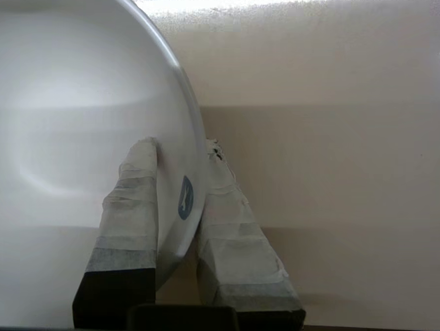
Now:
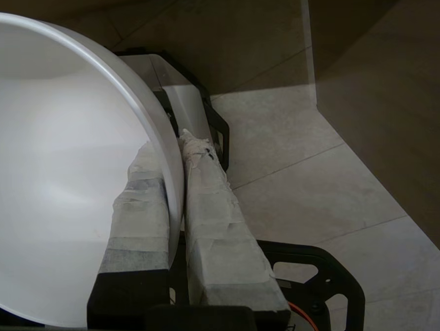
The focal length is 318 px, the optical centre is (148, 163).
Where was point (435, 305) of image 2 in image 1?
out of view
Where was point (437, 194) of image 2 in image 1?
out of view
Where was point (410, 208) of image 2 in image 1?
out of view
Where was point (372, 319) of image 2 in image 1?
out of view
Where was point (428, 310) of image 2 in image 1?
out of view
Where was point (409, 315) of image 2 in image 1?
out of view
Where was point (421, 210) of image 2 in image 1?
out of view
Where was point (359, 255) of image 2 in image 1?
out of view
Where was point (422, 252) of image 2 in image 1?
out of view
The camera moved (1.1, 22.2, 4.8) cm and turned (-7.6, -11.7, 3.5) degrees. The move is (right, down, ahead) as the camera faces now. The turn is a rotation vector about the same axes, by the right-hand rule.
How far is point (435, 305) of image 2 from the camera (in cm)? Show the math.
Match in image 1: out of view, so can't triangulate
Estimated depth ~ 110.9 cm
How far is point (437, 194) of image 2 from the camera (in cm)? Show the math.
Match in image 1: out of view, so can't triangulate
Estimated depth ~ 36.0 cm
